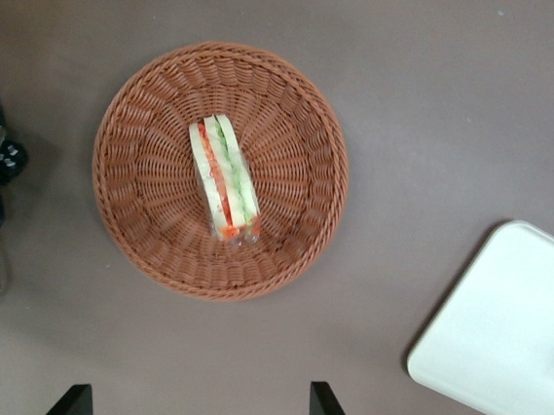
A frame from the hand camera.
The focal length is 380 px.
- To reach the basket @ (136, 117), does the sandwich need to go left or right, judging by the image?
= left
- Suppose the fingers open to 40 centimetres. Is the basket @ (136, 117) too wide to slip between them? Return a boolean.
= false
